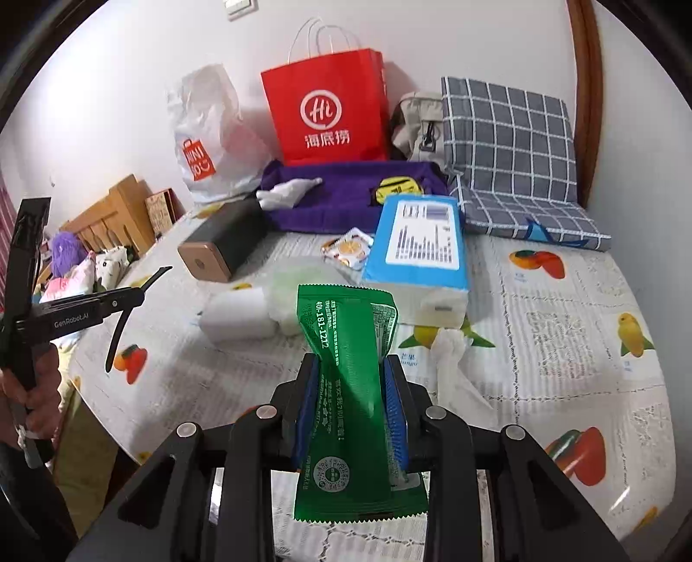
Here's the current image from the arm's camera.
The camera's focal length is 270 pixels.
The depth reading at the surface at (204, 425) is 194 millimetres.
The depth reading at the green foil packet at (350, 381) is 105 millimetres.
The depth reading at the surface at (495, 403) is 177 millimetres.
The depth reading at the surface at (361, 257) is 323 millimetres.
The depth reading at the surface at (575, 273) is 255 millimetres.
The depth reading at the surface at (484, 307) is 246 millimetres.
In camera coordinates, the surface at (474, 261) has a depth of 294 millimetres.
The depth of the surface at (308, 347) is 240 millimetres.
